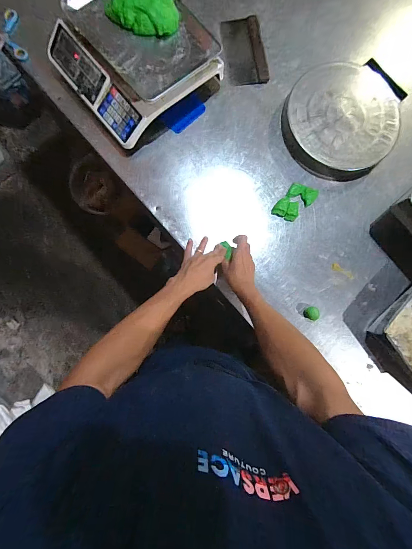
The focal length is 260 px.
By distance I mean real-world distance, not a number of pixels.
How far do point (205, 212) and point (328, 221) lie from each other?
33.4 cm

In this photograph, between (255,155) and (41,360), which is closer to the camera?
(255,155)

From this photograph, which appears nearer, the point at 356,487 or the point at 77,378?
the point at 356,487

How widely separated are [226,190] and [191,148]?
14.8 cm

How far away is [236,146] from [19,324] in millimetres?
1380

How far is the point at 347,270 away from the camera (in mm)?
699

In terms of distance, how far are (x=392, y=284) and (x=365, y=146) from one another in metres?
0.373

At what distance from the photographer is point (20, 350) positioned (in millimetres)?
1338

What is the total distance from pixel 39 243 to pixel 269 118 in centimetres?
135.6

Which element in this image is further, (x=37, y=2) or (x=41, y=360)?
(x=41, y=360)

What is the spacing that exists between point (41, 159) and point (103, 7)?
3.532 feet

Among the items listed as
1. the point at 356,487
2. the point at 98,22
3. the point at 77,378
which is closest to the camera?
the point at 356,487

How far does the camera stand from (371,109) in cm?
72.3

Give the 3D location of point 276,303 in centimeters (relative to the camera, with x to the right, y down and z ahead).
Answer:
(18.0, 7.4, 67.2)

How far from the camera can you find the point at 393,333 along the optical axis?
67.5 cm

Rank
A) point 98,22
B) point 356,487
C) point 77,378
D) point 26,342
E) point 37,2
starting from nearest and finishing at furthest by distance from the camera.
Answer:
point 356,487 < point 77,378 < point 98,22 < point 37,2 < point 26,342

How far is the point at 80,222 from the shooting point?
57.43 inches

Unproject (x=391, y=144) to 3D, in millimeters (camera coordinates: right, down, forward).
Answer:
(497, -347, 714)

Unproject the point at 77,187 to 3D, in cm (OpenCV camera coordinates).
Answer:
(-65.6, -44.1, 131.8)

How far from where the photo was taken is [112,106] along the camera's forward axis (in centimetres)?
63.5

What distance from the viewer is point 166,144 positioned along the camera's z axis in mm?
705

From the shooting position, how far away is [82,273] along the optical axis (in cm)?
149.1

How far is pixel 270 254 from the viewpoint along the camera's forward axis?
0.703m
